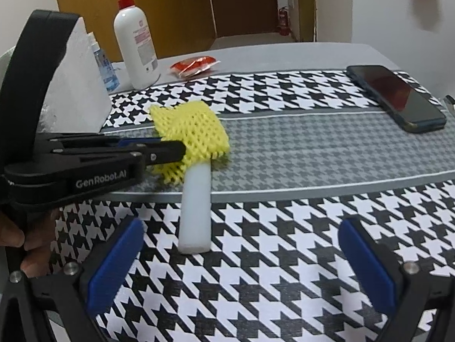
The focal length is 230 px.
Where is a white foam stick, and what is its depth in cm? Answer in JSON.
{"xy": [195, 202], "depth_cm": 16.6}
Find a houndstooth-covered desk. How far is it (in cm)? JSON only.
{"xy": [316, 253], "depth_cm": 13.5}
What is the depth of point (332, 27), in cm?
136.6
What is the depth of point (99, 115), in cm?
29.2
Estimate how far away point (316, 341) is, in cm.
9.2
